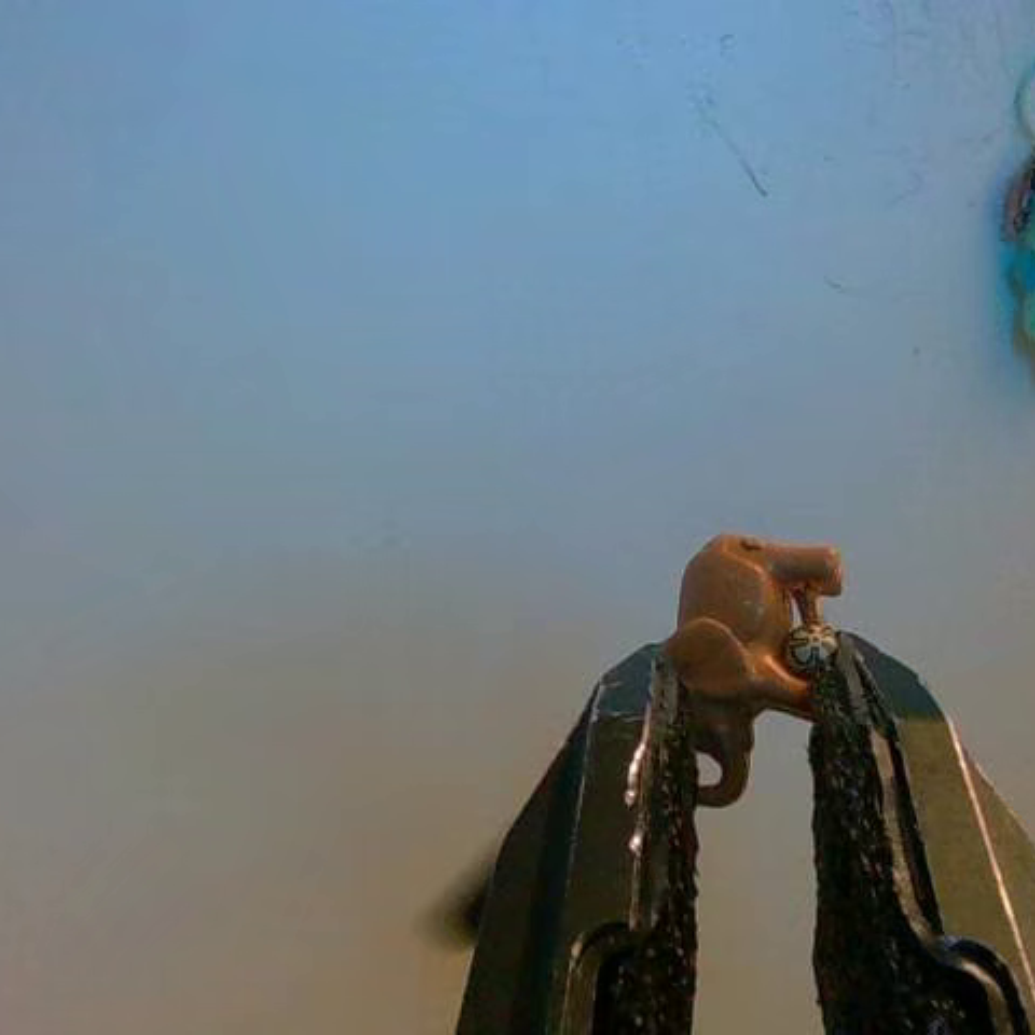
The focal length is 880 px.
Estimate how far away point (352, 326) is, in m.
0.266
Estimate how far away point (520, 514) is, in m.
0.297
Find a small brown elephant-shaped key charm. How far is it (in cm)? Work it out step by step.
Position in the image: (742, 587)
Endpoints: (726, 806), (764, 539)
Apparent span = sqrt((764 - 726)^2 + (806 - 539)^2) = 270 px
Actual span: about 3.6 cm
Depth = focal length * actual span / apparent span = 880 * 3.6 / 270 = 11.7 cm
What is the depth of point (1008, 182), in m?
0.325
